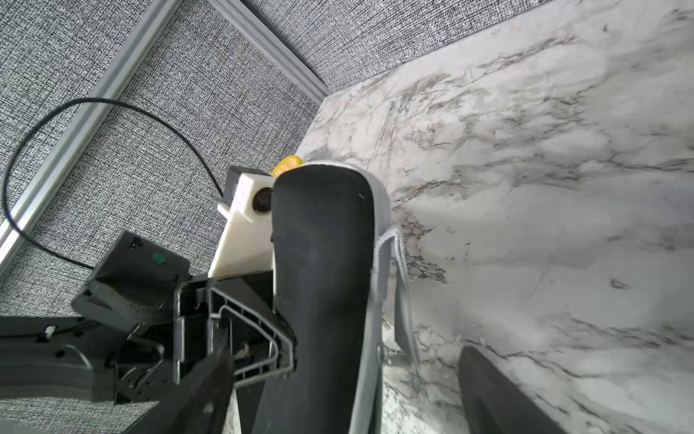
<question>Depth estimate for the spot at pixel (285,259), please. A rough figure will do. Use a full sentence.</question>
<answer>The spot at pixel (285,259) sits 14 cm from the camera.</answer>
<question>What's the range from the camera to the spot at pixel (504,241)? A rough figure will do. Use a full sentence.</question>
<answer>From the lens, the spot at pixel (504,241) is about 23 cm away.</answer>
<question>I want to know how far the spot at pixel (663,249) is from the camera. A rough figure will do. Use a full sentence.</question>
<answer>As far as I can tell, the spot at pixel (663,249) is 16 cm from the camera.</answer>
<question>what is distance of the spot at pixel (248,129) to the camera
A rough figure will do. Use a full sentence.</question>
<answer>The z-distance from the camera to the spot at pixel (248,129) is 71 cm.</answer>
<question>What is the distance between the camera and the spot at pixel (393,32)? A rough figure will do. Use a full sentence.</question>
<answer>The distance from the camera to the spot at pixel (393,32) is 47 cm.</answer>
